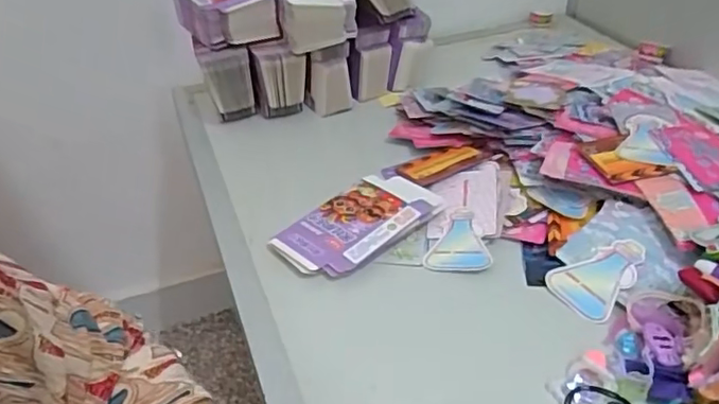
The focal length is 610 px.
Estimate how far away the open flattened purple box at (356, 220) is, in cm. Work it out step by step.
Edges: (293, 267), (417, 184)
Actual size ≈ 13.8 cm
Size in the image = √((417 - 293)² + (267 - 184)²) = 149 px
Depth = focal length · actual size / size in the image = 610 · 13.8 / 149 = 56.5 cm
